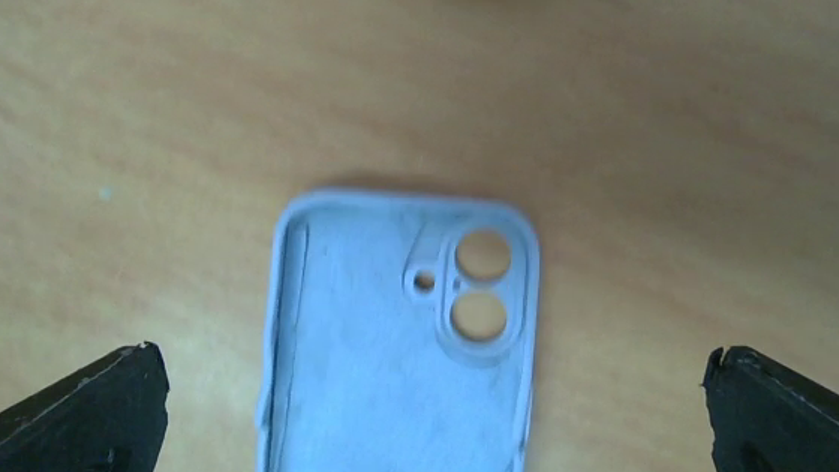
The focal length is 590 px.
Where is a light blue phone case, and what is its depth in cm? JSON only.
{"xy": [393, 420], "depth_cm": 17.2}
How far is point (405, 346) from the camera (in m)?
0.17
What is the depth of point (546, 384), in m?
0.17
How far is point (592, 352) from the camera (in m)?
0.17
